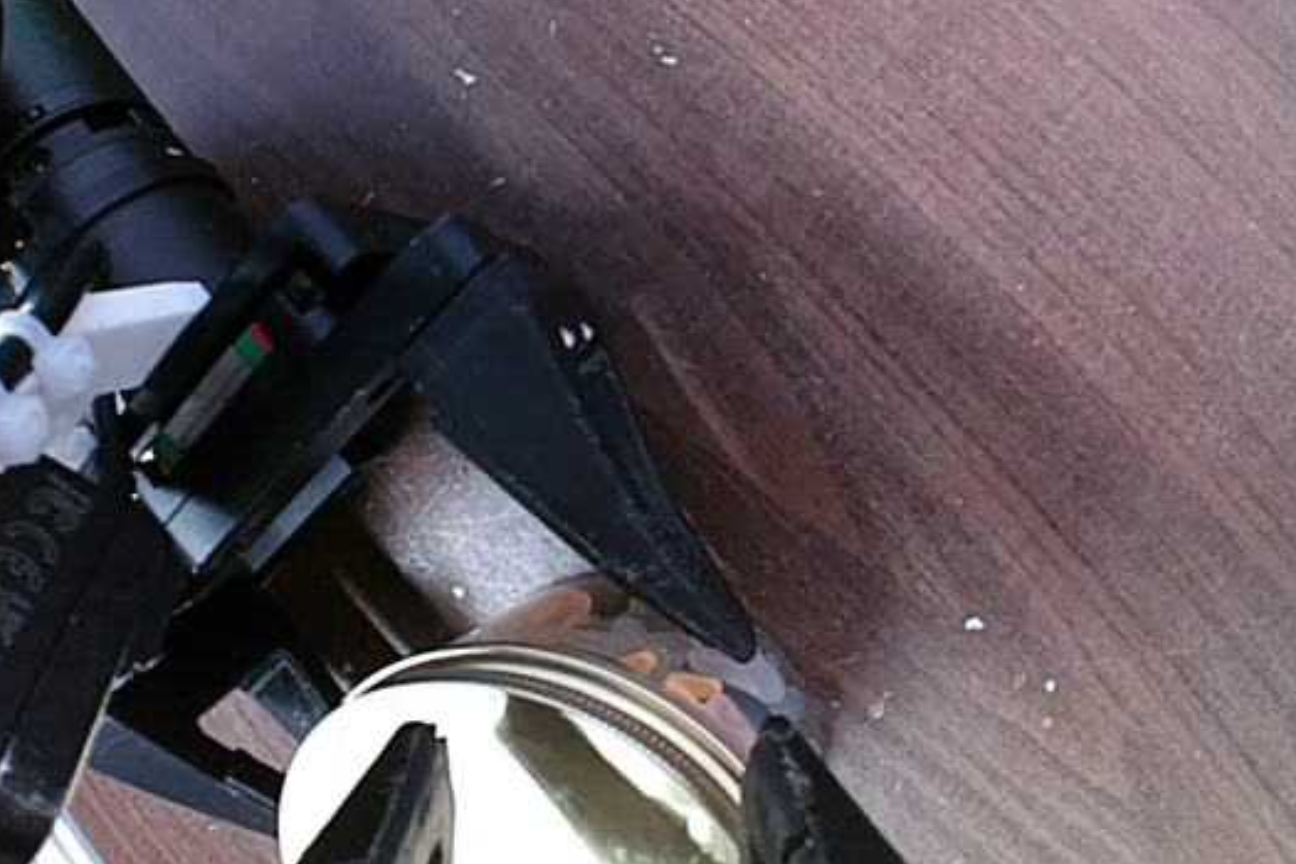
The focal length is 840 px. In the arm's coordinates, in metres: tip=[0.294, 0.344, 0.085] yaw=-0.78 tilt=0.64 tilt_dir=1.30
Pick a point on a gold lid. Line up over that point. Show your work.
Gold lid: at (598, 796)
Going straight down, the gripper lands at: (611, 740)
Offset right in the picture ≈ -0.002 m
Offset up in the picture ≈ -0.009 m
Picture right, in the arm's axes = (cos(yaw), sin(yaw)) = (cos(-0.78), sin(-0.78)) = (0.711, -0.703)
Picture up, in the arm's axes = (-sin(yaw), cos(yaw)) = (0.703, 0.711)
Move = offset right × picture right + offset up × picture up = -0.002 × (0.711, -0.703) + (-0.009) × (0.703, 0.711) = (-0.008, -0.005) m
Target = tip + move = (0.294, 0.344) + (-0.008, -0.005) = (0.286, 0.339) m
Length of the move = √((-0.008)² + (-0.005)²) = 0.009 m
Lined up to begin with (within 0.02 m)? 0.009 < 0.02, so yes
